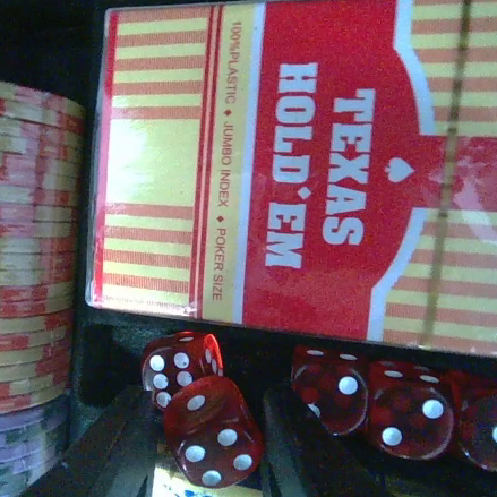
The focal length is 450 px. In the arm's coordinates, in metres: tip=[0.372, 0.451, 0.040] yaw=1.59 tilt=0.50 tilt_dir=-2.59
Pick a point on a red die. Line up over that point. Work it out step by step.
Red die: pixel (214, 437)
Where the gripper would land: (208, 406)
Gap right in the image ≈ 0.004 m
Gap up in the image ≈ -0.002 m
Image right, in the arm's axes = (cos(yaw), sin(yaw)) = (cos(1.59), sin(1.59)) = (-0.019, 1.000)
Image up, in the arm's axes = (-sin(yaw), cos(yaw)) = (-1.000, -0.019)
Move = gap right × image right + gap up × image up = 0.004 × (-0.019, 1.000) + (-0.002) × (-1.000, -0.019) = (0.002, 0.004) m
Goal = tip + move = (0.372, 0.451) + (0.002, 0.004) = (0.374, 0.455) m
Length of the move = √(0.002² + 0.004²) = 0.004 m
Lined up before the move (within 0.02 m)? 0.004 < 0.02, so yes
